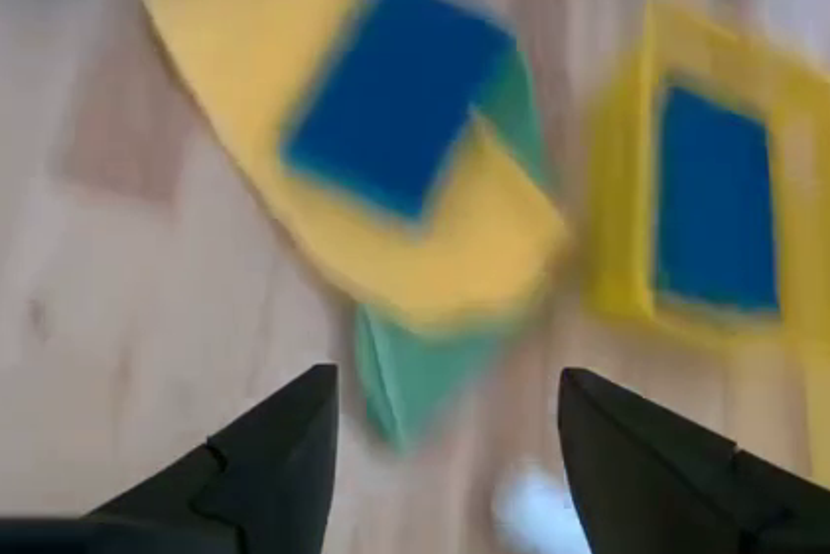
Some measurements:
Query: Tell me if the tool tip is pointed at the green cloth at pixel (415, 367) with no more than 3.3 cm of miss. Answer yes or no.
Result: no
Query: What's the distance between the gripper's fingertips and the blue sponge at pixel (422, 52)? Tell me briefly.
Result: roughly 19.8 cm
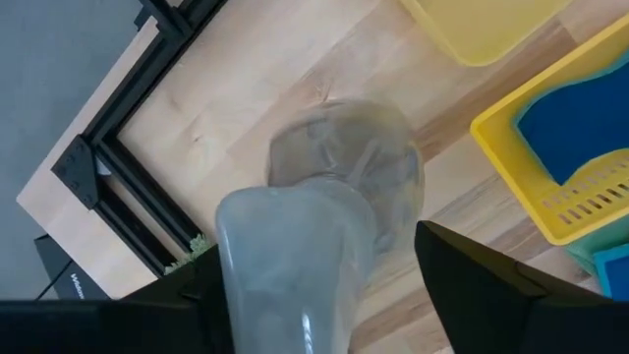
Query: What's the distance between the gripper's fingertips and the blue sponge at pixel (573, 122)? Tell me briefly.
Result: roughly 23.8 cm
